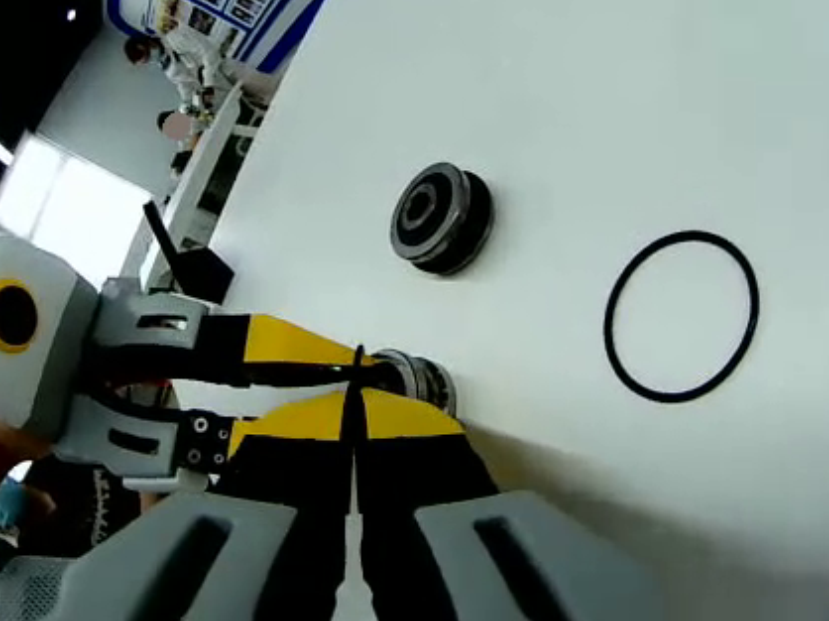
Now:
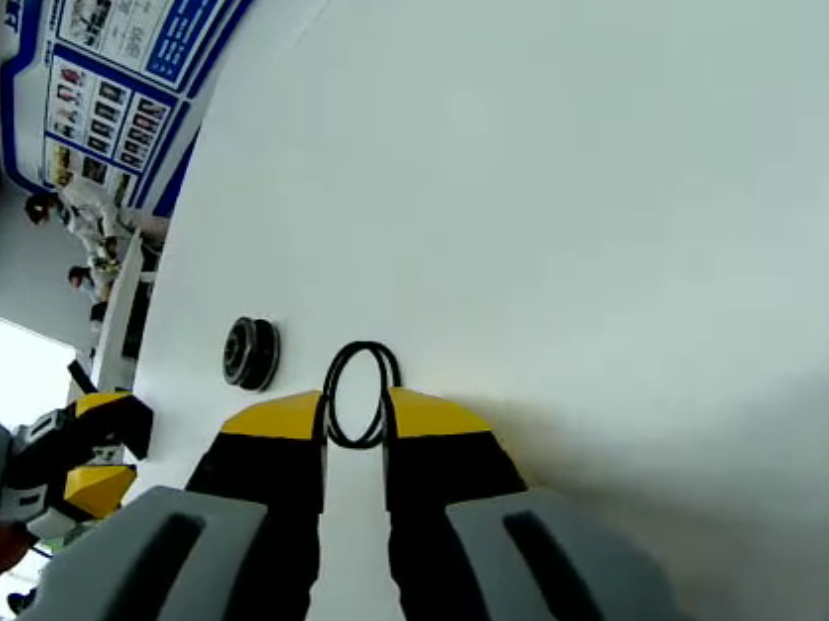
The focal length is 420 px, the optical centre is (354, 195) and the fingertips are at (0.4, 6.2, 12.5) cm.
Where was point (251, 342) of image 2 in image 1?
[461, 201]
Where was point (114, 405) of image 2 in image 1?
[183, 258]
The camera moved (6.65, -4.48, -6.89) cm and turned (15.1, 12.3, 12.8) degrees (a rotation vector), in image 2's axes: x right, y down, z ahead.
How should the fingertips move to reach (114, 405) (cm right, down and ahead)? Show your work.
Same point in image 1: (183, 258)
Lens distortion: too large to triangulate
Depth by eye ≈ 20.0 cm
Right of the camera ≈ -14.6 cm
Down from the camera ≈ 12.7 cm
Offset = (right, down, depth) - fingertips = (-14.6, 12.7, 20.0) - (0.4, 6.2, 12.5) = (-15.0, 6.5, 7.5) cm
Is that point where the fingertips would close? no
